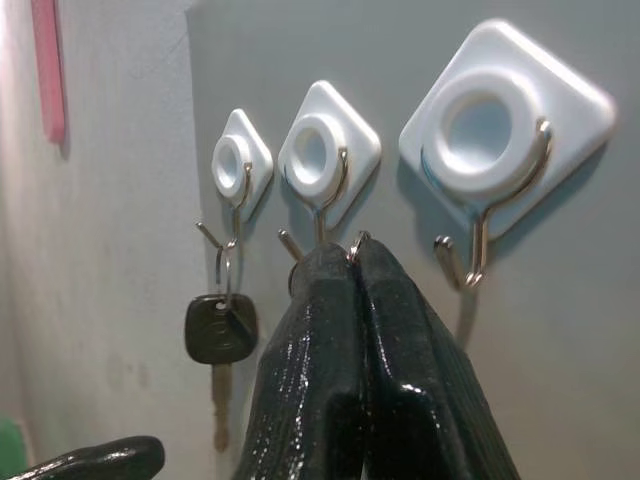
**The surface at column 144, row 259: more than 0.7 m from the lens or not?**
No

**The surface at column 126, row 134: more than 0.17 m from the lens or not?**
Yes

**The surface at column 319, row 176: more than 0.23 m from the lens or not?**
No

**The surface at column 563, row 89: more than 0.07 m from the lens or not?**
Yes

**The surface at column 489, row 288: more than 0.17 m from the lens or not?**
No

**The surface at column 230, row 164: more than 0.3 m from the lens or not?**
No

